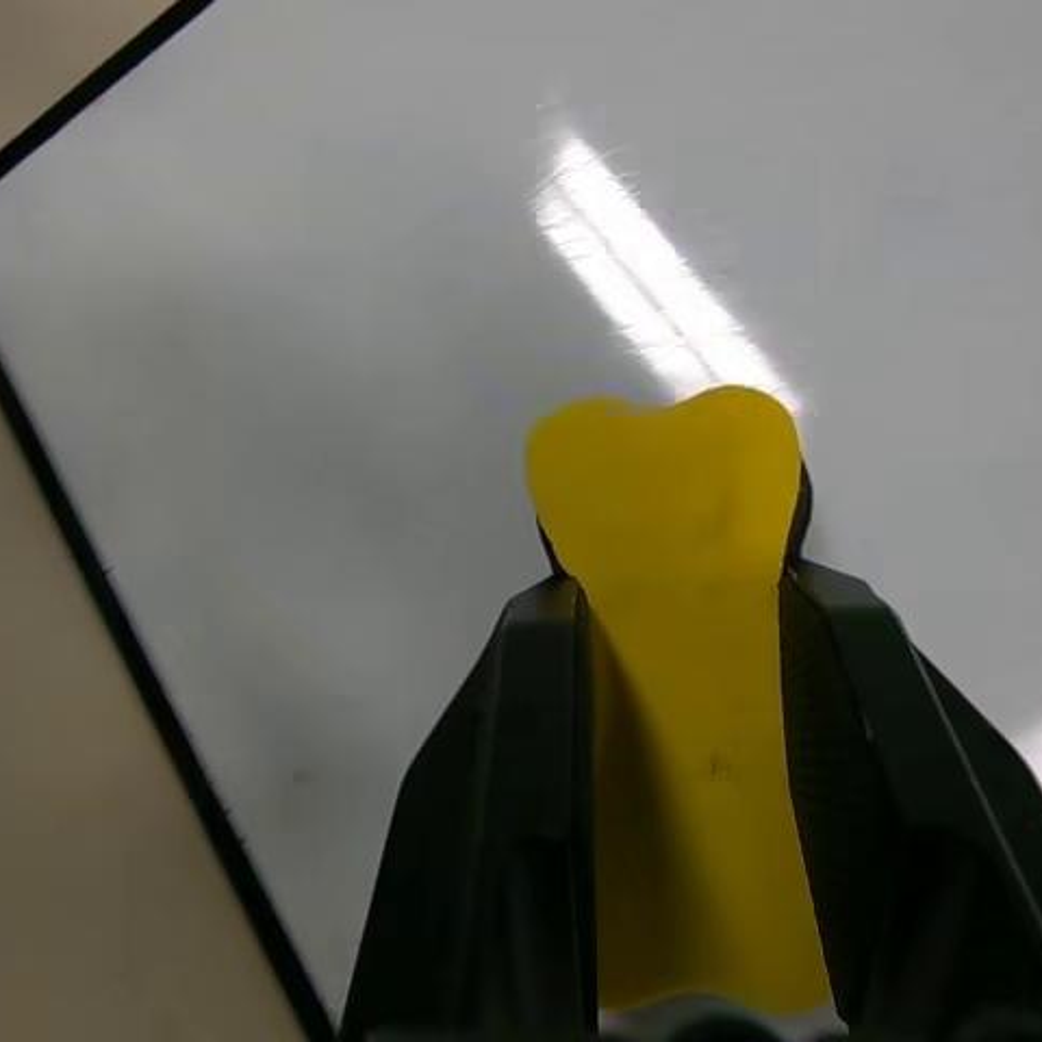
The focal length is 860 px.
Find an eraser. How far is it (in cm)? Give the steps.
Location: (671, 543)
Opposite edges: (660, 407), (709, 994)
Span in pixels = √((709 - 660)² + (994 - 407)²) = 589 px
True span ≈ 6.3 cm
Distance from the camera = focal length × true span / span in pixels = 860 × 6.3 / 589 = 9.2 cm
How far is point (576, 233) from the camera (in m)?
0.123
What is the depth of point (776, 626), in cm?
9.1
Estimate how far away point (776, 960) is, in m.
0.087
